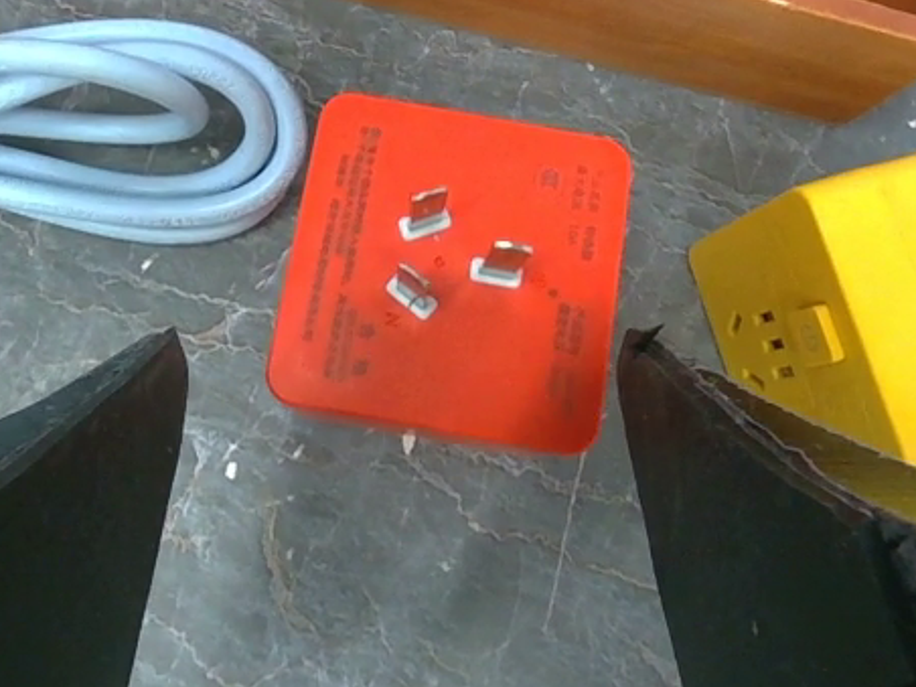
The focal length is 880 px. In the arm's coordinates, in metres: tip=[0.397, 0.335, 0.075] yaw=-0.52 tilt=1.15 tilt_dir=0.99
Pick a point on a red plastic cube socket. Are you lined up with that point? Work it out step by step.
Red plastic cube socket: pixel (483, 371)
Going straight down, the gripper lands at: (398, 355)
Gap right in the image: about 0.015 m
Gap up in the image: about -0.003 m
Image right, in the arm's axes = (cos(yaw), sin(yaw)) = (cos(-0.52), sin(-0.52)) = (0.868, -0.497)
Image up, in the arm's axes = (-sin(yaw), cos(yaw)) = (0.497, 0.868)
Move = gap right * image right + gap up * image up = 0.015 * (0.868, -0.497) + (-0.003) * (0.497, 0.868) = (0.012, -0.010) m
Target = tip + move = (0.397, 0.335) + (0.012, -0.010) = (0.409, 0.325) m
Length of the move = sqrt(0.012^2 + (-0.010)^2) = 0.016 m
Lined up (within 0.02 m)? 0.016 < 0.02, so yes
